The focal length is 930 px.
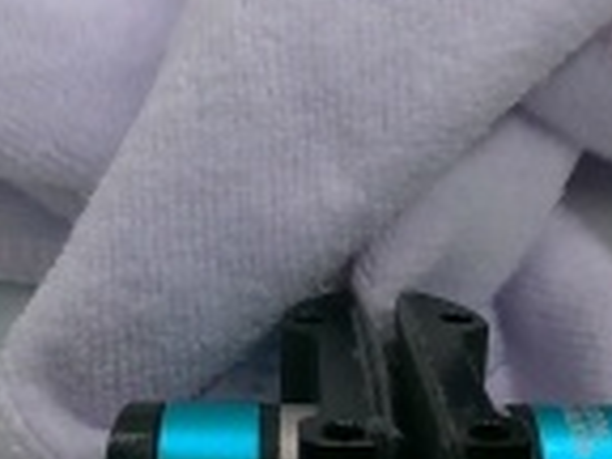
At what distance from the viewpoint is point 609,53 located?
0.116 metres

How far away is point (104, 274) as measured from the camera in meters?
0.098

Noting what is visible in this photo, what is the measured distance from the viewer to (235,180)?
9.8cm

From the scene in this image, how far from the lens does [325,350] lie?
0.095 meters

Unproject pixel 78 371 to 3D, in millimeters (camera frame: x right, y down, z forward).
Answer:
(-25, 16, 100)

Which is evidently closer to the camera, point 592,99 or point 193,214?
point 193,214

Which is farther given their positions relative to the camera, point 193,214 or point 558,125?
point 558,125

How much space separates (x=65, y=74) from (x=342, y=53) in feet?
0.126

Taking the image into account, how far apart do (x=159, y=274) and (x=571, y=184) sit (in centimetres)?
8.2

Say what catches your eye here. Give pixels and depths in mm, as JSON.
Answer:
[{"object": "cloth", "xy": [278, 95], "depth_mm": 98}]

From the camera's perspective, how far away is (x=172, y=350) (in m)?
0.102

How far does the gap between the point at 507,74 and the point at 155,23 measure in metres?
0.047

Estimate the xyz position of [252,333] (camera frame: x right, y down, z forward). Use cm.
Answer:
(-0.6, 1.2, 10.7)

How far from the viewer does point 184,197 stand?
98 mm

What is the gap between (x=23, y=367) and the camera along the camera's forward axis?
100mm

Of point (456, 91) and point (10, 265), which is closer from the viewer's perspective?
point (456, 91)

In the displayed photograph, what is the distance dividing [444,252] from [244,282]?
2.9 cm

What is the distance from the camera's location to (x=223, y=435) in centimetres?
8.3
